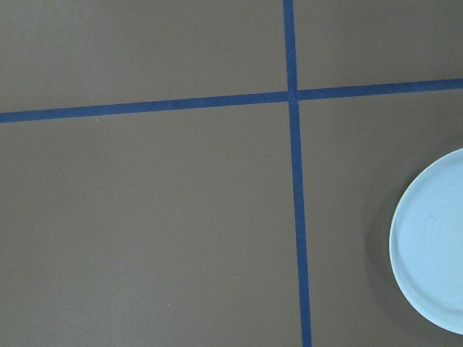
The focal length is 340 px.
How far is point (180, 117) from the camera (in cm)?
35.2
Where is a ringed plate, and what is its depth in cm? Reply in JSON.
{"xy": [434, 246], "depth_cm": 33.9}
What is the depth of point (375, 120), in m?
0.342
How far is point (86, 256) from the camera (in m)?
0.368
